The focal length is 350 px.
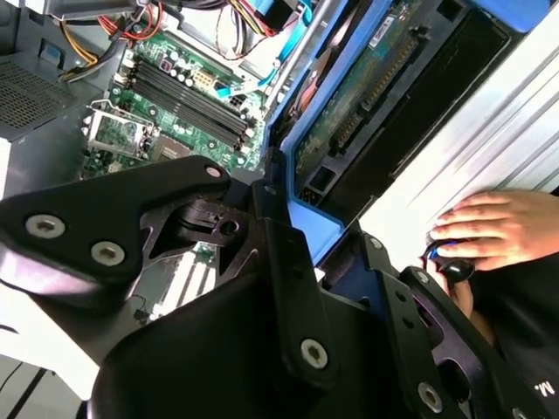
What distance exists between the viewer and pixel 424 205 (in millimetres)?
452

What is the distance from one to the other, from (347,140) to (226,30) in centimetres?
28.2

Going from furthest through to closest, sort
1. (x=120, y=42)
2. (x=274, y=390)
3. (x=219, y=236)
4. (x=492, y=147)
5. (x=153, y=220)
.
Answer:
1. (x=492, y=147)
2. (x=120, y=42)
3. (x=219, y=236)
4. (x=153, y=220)
5. (x=274, y=390)

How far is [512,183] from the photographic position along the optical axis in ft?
1.39

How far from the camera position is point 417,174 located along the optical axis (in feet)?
1.41

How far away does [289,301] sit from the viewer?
7.3 cm

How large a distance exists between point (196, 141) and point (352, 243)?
31.7 centimetres

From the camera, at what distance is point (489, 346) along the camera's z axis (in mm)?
97

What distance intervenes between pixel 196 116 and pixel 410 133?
12.21 inches

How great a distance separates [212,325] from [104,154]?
1.355ft

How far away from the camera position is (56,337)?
0.06 metres

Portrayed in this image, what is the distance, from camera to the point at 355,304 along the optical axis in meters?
0.09

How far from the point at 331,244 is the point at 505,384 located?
66 mm

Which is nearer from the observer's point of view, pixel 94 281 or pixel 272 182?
pixel 94 281

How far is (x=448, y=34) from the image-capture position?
104 mm

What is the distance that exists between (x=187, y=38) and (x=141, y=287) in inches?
10.94

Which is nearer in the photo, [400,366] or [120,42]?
[400,366]

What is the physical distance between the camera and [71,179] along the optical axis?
427 mm

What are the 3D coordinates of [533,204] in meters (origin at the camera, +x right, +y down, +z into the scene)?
(0.306, -0.004, 0.409)

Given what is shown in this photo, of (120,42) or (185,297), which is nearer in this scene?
(120,42)

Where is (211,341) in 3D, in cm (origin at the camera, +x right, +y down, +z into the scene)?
(-1.2, 2.5, 6.5)

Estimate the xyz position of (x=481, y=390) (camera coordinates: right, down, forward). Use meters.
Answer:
(0.051, 0.046, 0.086)

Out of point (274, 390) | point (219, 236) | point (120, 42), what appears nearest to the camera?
point (274, 390)
